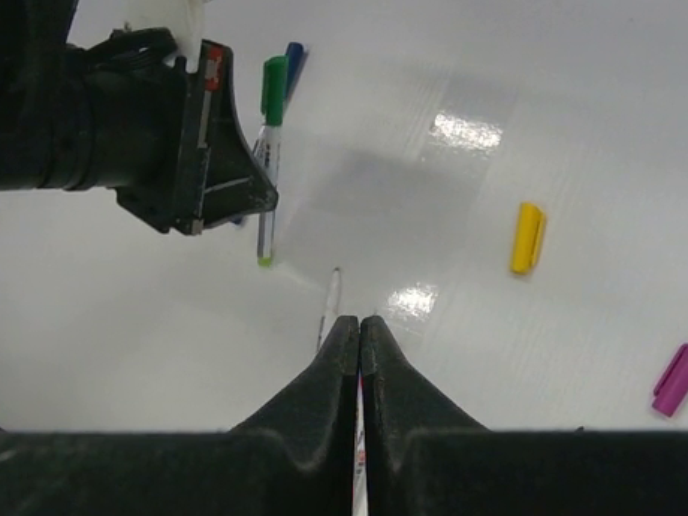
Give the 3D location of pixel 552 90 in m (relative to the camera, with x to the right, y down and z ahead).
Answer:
(0.129, -0.104, 0.359)

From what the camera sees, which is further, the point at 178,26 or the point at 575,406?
the point at 575,406

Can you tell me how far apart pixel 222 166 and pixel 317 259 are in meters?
0.102

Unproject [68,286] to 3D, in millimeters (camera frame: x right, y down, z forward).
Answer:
(-232, 24, 499)

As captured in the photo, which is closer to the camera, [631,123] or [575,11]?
[631,123]

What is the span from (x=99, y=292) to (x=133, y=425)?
113 mm

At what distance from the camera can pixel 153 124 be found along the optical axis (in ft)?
0.928

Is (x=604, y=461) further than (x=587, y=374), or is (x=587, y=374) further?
(x=587, y=374)

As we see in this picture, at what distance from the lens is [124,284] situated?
47.3 centimetres

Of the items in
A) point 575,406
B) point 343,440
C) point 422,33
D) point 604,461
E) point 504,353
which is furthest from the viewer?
point 422,33

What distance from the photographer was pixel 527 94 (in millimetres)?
365

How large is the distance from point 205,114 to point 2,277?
356 mm

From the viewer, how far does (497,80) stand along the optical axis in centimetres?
37.5

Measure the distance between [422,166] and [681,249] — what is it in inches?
6.34

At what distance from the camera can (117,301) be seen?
473 mm

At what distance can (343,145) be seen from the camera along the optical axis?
413mm

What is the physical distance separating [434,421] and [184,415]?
38.0 centimetres

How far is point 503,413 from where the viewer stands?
0.336 meters

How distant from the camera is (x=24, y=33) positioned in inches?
7.95

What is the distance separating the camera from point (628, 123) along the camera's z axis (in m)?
0.337

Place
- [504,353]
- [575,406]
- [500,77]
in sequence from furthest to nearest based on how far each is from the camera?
[500,77], [504,353], [575,406]

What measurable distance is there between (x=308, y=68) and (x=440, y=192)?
0.145m

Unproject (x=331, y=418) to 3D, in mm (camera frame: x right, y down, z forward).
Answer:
(-2, 23, 83)
